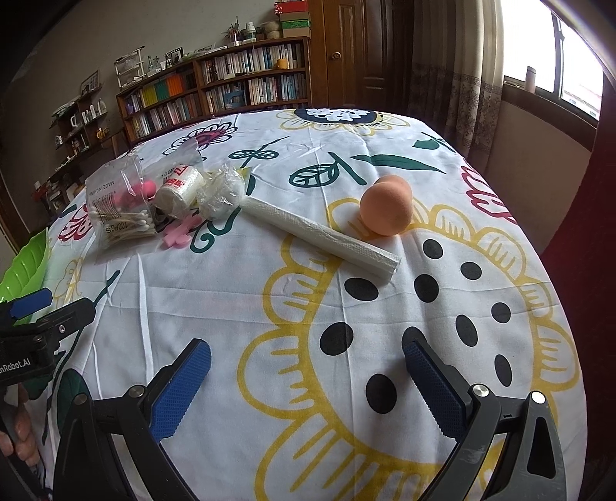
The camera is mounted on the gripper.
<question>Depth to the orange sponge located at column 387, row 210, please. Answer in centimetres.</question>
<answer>Close to 14.9 cm.</answer>
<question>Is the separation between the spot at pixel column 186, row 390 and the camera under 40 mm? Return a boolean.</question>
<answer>false</answer>
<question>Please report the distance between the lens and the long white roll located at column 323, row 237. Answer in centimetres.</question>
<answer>That's 15.5 cm.</answer>
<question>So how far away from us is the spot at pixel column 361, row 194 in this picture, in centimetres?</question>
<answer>Close to 20.0 cm.</answer>
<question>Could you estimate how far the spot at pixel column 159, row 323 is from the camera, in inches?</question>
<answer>Somewhere near 5.1 in.</answer>
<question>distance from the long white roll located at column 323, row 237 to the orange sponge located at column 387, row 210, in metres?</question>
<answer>They're about 0.047 m apart.</answer>
